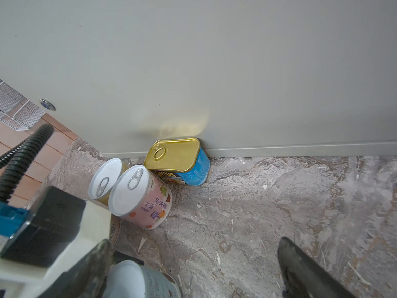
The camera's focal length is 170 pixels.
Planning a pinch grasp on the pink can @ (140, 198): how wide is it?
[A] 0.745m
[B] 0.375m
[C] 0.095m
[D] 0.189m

[C]

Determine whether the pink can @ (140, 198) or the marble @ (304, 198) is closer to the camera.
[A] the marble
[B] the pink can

[A]

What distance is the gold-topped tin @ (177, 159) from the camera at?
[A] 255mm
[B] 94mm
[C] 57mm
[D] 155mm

[A]

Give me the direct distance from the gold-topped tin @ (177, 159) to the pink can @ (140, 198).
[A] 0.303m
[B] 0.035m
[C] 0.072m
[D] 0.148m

[C]

